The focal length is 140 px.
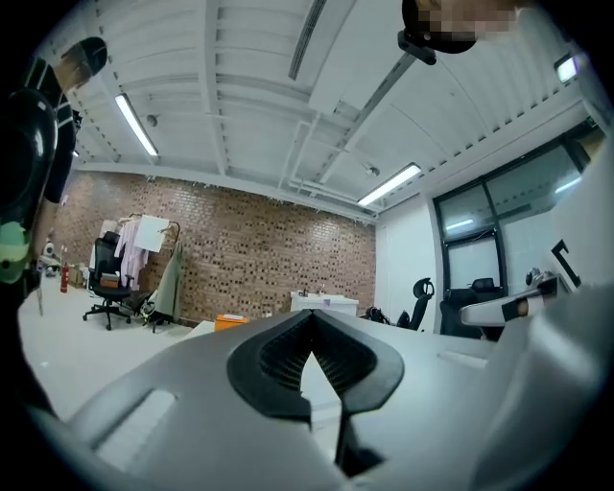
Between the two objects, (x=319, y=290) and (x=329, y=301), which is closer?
(x=329, y=301)

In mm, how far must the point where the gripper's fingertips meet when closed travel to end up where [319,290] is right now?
2528

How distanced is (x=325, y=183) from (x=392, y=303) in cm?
263.8

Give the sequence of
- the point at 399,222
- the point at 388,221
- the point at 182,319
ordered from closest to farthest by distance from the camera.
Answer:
1. the point at 182,319
2. the point at 399,222
3. the point at 388,221

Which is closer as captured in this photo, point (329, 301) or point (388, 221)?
point (329, 301)

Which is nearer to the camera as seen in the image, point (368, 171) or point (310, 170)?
point (368, 171)

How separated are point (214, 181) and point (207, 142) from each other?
699mm

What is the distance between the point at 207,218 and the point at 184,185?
85.3 cm

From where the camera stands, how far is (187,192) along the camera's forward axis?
6.732 feet

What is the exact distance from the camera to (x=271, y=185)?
2623mm

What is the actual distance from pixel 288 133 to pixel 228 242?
185.5 cm

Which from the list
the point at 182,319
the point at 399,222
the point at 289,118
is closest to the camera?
the point at 289,118

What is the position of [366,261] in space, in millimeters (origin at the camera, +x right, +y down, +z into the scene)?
(1233, 424, 2961)

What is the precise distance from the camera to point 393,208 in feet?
9.081

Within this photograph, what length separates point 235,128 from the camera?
1582 millimetres

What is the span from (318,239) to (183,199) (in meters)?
2.568

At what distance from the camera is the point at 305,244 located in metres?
2.595

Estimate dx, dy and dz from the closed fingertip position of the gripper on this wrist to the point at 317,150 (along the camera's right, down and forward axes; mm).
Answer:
(119, -1421, 1830)

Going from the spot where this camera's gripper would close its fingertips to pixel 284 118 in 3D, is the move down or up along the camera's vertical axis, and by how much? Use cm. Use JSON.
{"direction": "up", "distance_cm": 159.5}

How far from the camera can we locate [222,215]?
2.201 meters

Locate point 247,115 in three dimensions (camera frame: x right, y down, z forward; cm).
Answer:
(-78.3, -161.0, 140.6)

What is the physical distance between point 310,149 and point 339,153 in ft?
1.513

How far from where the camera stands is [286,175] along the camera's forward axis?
2507 mm

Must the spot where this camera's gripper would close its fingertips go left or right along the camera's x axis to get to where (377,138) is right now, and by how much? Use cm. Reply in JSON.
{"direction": "right", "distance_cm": 90.7}

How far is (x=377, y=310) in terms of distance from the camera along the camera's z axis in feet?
3.647

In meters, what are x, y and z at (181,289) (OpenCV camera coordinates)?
(-1.969, 0.742, 1.759)

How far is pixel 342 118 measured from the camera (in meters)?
1.395
